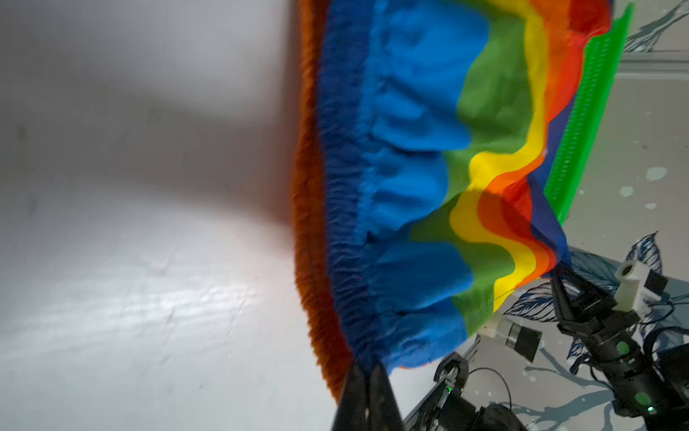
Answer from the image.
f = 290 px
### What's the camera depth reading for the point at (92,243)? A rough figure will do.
96 millimeters.

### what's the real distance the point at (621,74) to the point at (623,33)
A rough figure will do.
353 millimeters.

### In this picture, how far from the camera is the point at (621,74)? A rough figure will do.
637 millimeters.

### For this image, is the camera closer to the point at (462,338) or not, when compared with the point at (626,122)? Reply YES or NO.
YES.

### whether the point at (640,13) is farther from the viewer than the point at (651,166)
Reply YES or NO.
NO.

